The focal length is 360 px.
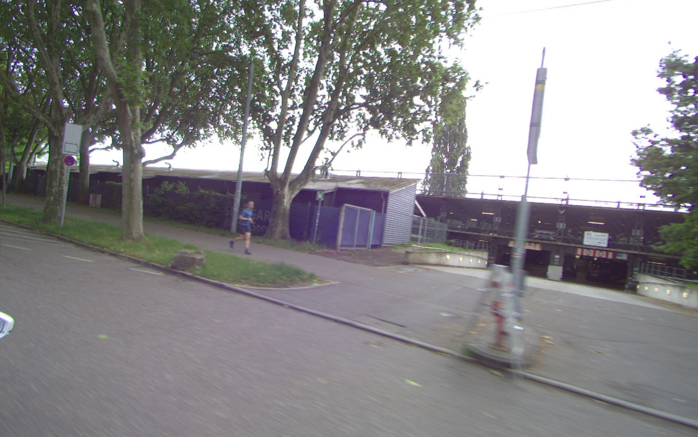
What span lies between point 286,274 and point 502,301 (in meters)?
5.70

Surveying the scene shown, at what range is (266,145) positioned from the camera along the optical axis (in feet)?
65.6

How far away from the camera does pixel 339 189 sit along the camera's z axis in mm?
23548

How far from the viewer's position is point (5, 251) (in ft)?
27.8

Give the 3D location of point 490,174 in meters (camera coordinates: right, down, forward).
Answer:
(12.58, -4.60, 32.12)

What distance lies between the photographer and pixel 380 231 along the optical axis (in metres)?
21.6

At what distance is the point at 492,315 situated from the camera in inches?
312

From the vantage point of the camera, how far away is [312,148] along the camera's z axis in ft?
64.6

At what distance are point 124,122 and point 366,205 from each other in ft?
46.0

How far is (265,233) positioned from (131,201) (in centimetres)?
868

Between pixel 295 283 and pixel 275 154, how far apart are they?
36.8 ft

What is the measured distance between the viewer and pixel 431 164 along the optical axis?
67290 mm

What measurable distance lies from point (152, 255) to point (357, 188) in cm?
1430

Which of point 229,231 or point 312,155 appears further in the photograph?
point 229,231

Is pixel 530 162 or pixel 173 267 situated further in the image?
pixel 173 267

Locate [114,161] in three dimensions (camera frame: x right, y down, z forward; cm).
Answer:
(-2873, -780, 4371)

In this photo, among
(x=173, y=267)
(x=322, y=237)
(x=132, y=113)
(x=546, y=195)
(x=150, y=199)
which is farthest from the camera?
(x=546, y=195)

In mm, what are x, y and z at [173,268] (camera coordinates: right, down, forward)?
(-4376, 956, 8845)

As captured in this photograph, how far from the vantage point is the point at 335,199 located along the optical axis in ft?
77.5

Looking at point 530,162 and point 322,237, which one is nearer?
point 530,162

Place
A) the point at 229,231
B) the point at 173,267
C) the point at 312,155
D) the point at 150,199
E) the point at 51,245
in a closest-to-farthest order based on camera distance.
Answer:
the point at 173,267 → the point at 51,245 → the point at 312,155 → the point at 229,231 → the point at 150,199

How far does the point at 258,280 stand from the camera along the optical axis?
8681mm

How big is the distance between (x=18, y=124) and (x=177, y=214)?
27638 millimetres
